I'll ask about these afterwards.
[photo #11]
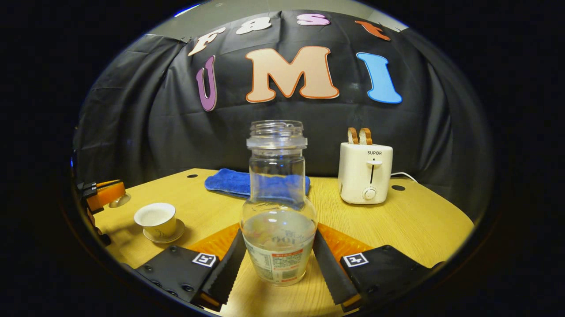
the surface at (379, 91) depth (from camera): 38.4 centimetres
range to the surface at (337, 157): 51.9 centimetres
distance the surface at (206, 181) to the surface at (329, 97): 55.9 centimetres
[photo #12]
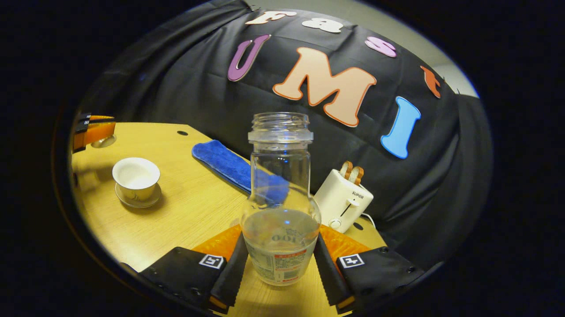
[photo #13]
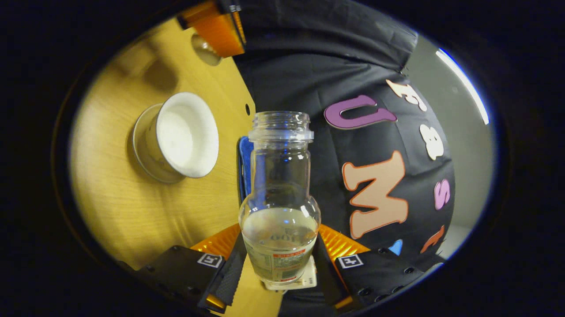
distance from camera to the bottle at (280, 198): 9.1 centimetres
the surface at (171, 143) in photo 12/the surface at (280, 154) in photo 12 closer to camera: the surface at (280, 154) in photo 12
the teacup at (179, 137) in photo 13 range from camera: 11.9 centimetres
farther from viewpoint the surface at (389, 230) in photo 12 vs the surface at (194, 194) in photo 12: the surface at (389, 230) in photo 12
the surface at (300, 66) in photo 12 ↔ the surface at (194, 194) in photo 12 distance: 63.8 centimetres
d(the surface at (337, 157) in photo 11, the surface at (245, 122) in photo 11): 41.8 centimetres
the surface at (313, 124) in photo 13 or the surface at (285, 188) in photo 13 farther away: the surface at (313, 124) in photo 13
